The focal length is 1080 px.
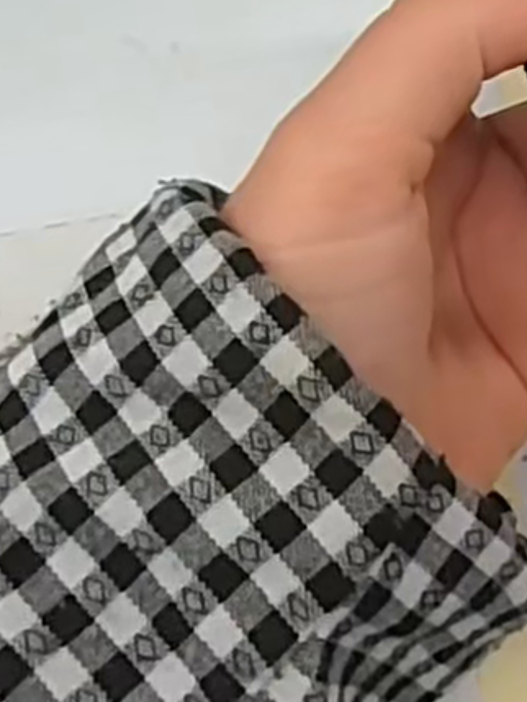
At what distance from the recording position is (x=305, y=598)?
141 millimetres

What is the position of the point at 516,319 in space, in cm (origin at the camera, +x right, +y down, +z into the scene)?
(4.7, -0.6, 19.6)

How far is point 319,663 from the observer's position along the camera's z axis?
14.3 centimetres

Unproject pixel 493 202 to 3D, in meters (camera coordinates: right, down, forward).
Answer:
(0.043, -0.028, 0.198)

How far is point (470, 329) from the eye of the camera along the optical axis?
196mm

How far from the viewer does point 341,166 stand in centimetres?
14.7

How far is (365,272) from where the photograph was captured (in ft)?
0.495

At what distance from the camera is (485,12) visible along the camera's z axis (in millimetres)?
150

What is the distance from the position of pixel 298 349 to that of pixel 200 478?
2.1cm

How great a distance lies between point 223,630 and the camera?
0.143 meters

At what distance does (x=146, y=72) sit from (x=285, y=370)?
154mm

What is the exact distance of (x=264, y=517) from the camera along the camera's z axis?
0.463 feet

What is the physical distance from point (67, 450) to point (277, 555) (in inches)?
1.27

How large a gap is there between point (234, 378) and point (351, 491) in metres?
0.021

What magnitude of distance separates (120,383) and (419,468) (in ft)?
0.138

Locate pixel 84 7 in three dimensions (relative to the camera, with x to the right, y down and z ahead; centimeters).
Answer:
(-4.7, -9.0, 27.8)

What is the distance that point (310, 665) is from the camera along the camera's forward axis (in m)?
0.143
